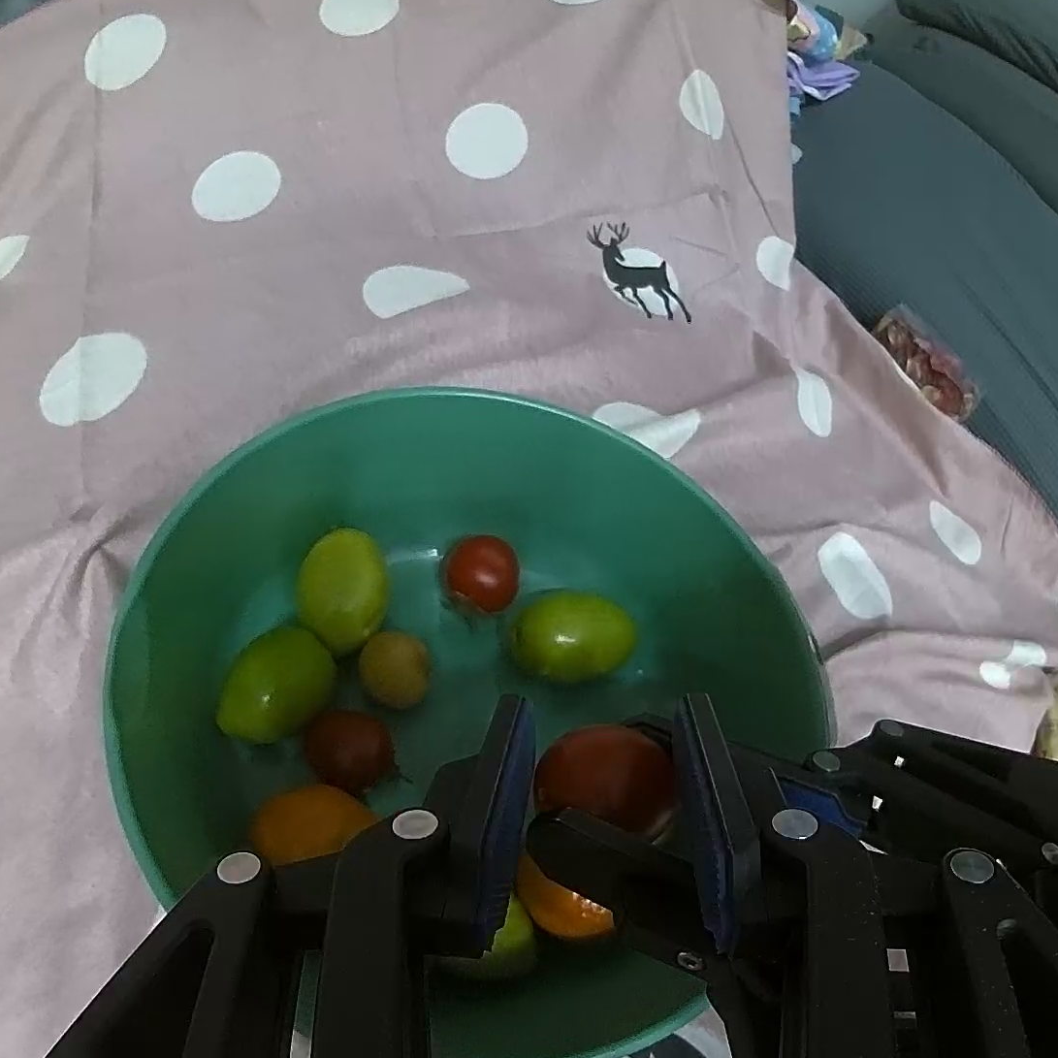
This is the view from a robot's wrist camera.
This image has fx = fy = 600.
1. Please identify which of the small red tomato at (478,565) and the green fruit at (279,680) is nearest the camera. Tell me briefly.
The green fruit sits closer.
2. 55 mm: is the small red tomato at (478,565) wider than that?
No
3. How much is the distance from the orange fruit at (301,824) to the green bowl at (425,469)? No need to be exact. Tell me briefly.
About 131 mm.
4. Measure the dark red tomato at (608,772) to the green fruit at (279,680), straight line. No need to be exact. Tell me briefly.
The distance is about 120 mm.
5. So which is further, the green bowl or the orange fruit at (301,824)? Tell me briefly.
It would be the green bowl.
